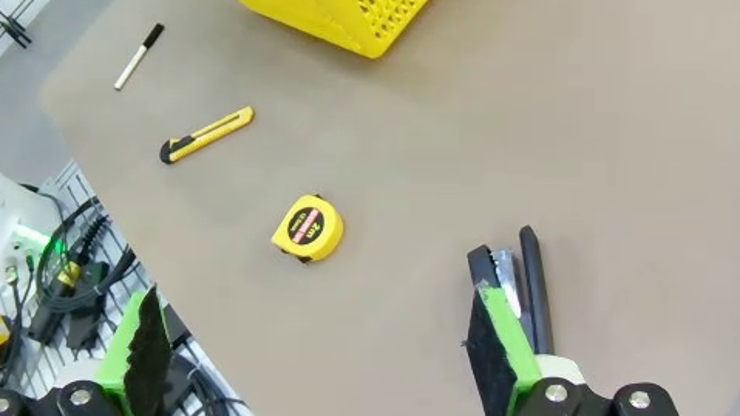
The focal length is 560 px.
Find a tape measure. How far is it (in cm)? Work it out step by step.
Location: (308, 235)
Edge pixels: (295, 255), (328, 204)
Size in pixels = √((328 - 295)² + (255 - 204)²) = 61 px
Actual size ≈ 5.6 cm
Distance = focal length × actual size / size in pixels = 560 × 5.6 / 61 = 51.4 cm
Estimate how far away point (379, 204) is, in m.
0.522
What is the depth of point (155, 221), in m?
0.667
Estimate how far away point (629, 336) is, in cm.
34.3
